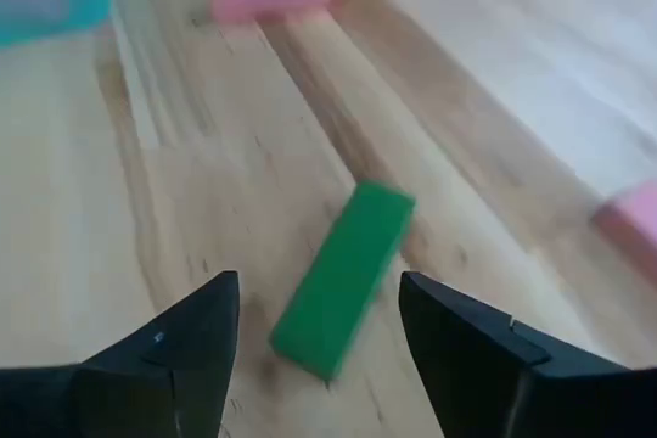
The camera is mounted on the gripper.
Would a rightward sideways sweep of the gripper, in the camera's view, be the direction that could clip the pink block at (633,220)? Yes.
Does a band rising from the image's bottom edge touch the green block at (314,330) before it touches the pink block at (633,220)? Yes.
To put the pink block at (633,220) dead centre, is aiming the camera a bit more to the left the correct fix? No.
